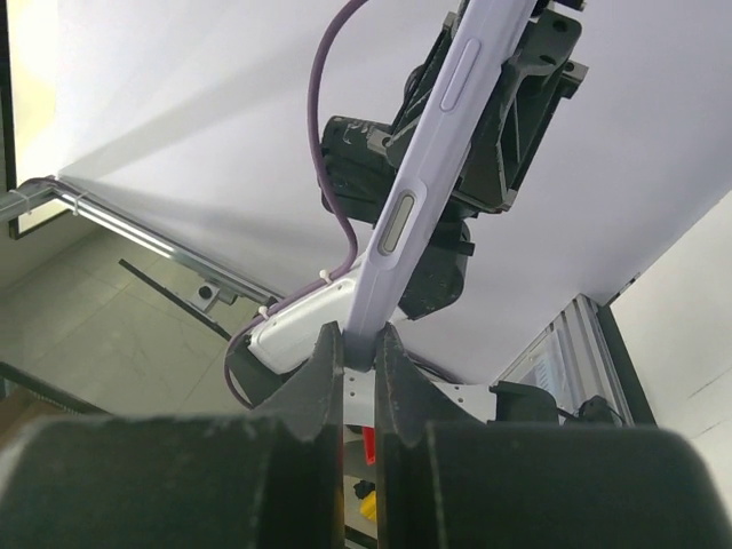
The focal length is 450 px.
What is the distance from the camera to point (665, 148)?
577 mm

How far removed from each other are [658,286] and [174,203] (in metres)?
0.773

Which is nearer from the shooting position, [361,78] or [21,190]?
[361,78]

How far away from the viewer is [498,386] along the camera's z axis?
0.471 m

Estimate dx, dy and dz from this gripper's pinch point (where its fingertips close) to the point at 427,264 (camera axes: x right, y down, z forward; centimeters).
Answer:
(4.3, -2.8, 16.2)

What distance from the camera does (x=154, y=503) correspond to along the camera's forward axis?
3.0 centimetres

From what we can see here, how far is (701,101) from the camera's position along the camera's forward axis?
0.539 meters

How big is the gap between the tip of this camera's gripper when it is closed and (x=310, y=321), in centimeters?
24.9

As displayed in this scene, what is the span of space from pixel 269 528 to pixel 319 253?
76.4cm

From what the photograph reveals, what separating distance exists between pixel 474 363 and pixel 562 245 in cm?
29.0

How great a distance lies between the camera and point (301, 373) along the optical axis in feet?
0.327

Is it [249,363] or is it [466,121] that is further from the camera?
[249,363]

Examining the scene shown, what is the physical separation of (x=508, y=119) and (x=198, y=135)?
648 mm

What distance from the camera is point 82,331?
108.90 inches

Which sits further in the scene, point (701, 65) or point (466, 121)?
point (701, 65)

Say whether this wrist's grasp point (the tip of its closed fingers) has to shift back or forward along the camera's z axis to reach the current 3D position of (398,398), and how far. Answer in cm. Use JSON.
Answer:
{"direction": "back", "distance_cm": 6.5}

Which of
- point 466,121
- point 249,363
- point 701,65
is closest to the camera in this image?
point 466,121

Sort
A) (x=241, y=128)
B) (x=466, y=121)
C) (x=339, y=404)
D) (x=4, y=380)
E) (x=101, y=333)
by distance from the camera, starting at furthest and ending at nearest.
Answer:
(x=101, y=333), (x=4, y=380), (x=241, y=128), (x=466, y=121), (x=339, y=404)

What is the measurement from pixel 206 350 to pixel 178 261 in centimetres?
228.9

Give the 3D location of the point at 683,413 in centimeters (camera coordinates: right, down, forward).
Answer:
(31.4, 13.2, 43.8)

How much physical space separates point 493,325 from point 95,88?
77.5cm

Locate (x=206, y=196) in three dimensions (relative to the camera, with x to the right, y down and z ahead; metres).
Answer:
(-0.282, -0.147, 0.780)

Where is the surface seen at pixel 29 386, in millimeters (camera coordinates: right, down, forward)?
(-1860, 583, 2430)

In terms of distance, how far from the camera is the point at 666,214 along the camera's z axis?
622 millimetres

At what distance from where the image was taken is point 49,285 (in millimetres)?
2895

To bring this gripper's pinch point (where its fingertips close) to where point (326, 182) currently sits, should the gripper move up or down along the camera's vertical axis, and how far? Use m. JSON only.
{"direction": "up", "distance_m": 0.085}

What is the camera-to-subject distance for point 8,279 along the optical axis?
267.9 cm
